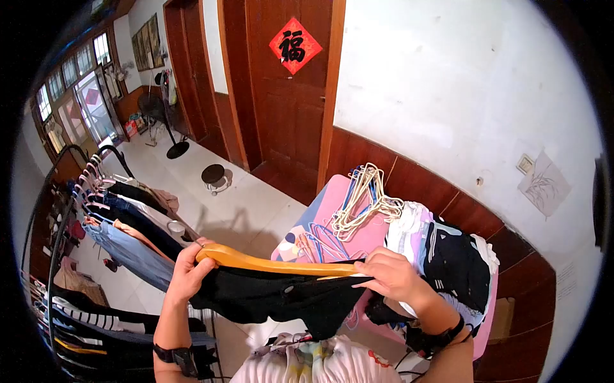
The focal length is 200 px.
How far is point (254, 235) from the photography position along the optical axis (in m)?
1.696

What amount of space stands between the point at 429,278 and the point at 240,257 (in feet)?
2.044

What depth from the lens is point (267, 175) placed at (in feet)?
6.749

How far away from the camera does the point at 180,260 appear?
0.262 metres

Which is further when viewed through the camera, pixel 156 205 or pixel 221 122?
pixel 221 122

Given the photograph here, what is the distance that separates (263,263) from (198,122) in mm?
2563

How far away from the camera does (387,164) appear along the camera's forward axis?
1018mm

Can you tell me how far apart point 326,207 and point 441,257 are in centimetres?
57.3

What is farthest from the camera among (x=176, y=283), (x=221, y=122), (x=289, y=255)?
(x=221, y=122)

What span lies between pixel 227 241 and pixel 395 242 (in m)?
1.463

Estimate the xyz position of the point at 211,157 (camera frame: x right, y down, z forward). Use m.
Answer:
(-1.312, -0.622, 2.379)

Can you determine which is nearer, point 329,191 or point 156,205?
point 156,205

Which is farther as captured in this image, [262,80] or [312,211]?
[262,80]

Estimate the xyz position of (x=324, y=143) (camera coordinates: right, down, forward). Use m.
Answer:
(0.101, -0.376, 1.191)

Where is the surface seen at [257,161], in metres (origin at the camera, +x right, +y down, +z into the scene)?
(-0.551, -0.450, 2.020)

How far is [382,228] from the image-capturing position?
85.7 centimetres

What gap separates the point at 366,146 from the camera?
104.1 cm

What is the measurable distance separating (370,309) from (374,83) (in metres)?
0.937

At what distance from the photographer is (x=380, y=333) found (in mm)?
584

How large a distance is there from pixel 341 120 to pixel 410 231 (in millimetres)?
683

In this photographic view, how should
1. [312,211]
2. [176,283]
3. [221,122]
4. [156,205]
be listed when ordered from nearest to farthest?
[176,283] < [156,205] < [312,211] < [221,122]

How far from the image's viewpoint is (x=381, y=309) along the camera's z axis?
627mm

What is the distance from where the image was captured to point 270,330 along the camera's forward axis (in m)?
1.156
